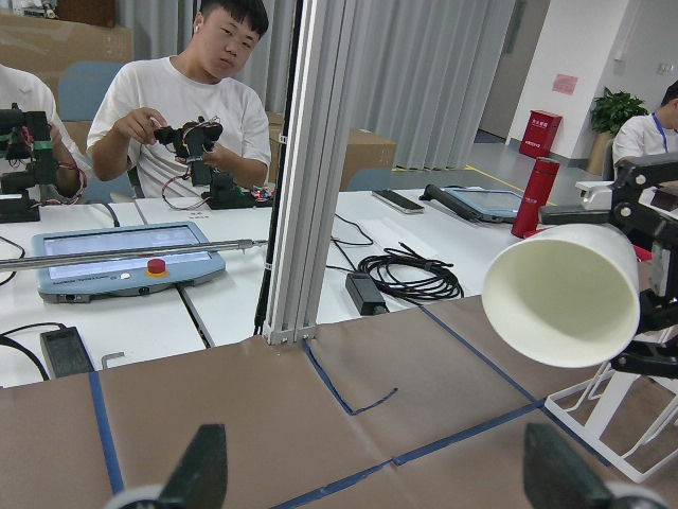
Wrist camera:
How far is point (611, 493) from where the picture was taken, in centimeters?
11.3 cm

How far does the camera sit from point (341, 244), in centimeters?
114.2 cm

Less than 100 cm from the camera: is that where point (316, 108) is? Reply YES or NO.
YES

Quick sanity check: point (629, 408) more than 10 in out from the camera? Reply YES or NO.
YES

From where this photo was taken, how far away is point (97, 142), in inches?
56.3 in

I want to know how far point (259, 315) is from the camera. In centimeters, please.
64.4 cm

